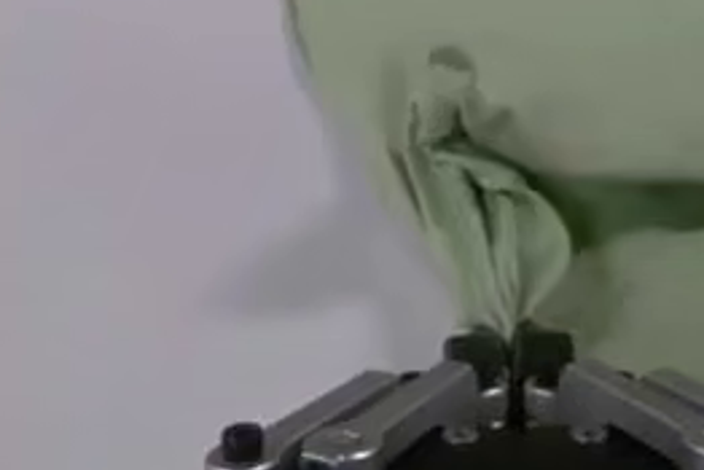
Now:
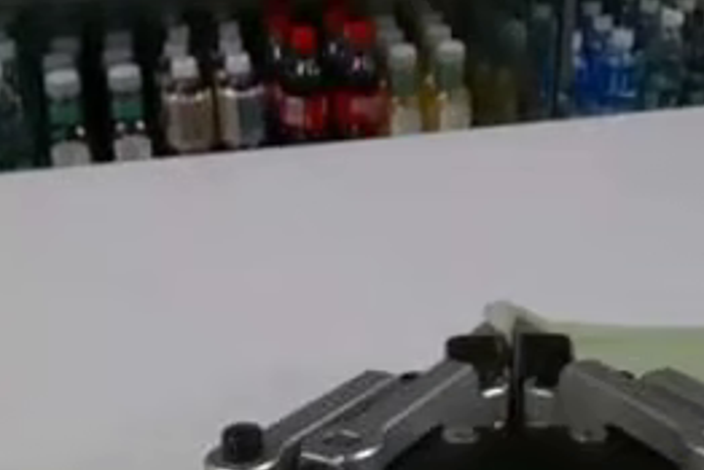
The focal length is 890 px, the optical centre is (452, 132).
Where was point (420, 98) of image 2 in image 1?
out of view
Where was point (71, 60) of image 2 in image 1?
out of view
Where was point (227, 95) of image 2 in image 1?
out of view
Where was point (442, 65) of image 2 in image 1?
out of view
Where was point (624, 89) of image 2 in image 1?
out of view
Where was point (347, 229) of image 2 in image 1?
out of view
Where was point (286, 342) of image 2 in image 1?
out of view
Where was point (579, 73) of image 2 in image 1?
out of view
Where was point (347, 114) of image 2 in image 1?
out of view
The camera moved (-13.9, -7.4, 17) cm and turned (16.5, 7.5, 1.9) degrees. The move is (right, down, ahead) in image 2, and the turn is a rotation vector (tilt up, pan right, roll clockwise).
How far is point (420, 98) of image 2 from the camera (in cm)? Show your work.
Match in image 1: out of view, so can't triangulate
Estimated depth: about 125.4 cm
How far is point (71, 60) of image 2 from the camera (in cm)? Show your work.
Match in image 1: out of view, so can't triangulate
Estimated depth: about 113.1 cm
